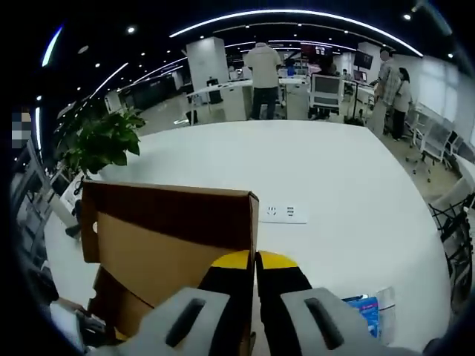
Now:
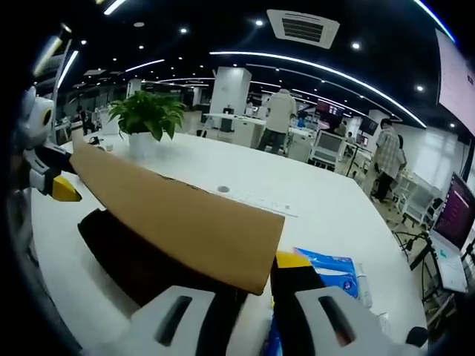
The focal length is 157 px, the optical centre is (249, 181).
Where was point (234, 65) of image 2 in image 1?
[202, 37]
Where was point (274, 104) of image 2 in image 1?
[255, 61]
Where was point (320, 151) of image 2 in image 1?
[319, 96]
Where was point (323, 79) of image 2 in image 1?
[299, 23]
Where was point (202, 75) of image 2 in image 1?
[173, 59]
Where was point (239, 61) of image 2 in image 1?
[204, 32]
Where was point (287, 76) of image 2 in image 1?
[260, 30]
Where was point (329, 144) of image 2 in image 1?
[327, 88]
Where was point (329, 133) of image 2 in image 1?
[323, 75]
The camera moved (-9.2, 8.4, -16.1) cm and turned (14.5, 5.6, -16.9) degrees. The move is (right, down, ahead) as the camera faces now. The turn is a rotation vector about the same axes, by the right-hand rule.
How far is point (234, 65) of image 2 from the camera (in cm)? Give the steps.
In image 1: (202, 37)
Lens distortion: too large to triangulate
Estimated depth ~ 436.4 cm
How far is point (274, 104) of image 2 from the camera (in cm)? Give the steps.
In image 1: (255, 61)
Lens distortion: too large to triangulate
Estimated depth ~ 235.2 cm
